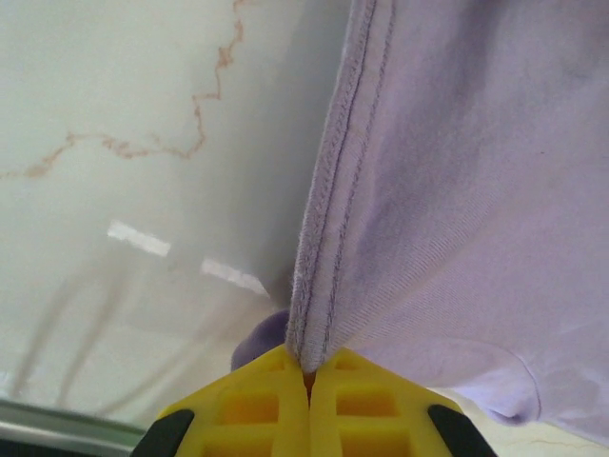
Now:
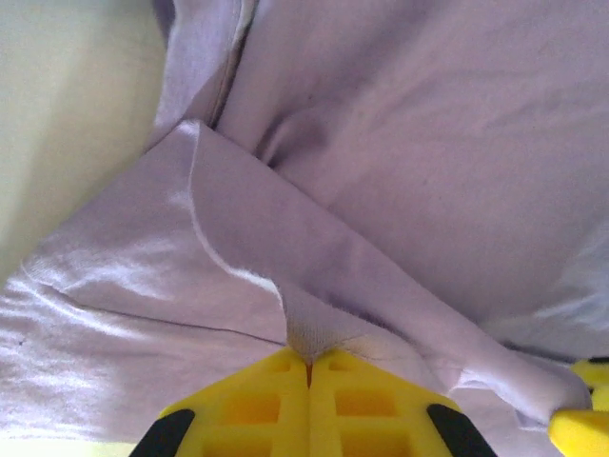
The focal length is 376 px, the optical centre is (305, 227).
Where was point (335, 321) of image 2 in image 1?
moved
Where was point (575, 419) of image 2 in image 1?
out of view
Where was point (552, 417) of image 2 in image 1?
out of view
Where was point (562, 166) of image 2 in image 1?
out of view
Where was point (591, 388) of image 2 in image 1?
out of view
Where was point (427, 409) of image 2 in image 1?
on the gripper
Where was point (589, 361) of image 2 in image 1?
out of view
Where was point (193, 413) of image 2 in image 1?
on the gripper
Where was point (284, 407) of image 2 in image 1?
on the gripper
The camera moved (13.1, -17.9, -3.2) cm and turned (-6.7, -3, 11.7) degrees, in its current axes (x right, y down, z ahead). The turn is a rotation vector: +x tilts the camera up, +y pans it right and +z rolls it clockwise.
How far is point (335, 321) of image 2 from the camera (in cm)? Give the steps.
Same point in image 1: it moved, so can't triangulate
Estimated depth ≈ 10.3 cm
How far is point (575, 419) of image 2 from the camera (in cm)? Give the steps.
Same point in image 1: out of view, so can't triangulate
Estimated depth ≈ 15.9 cm
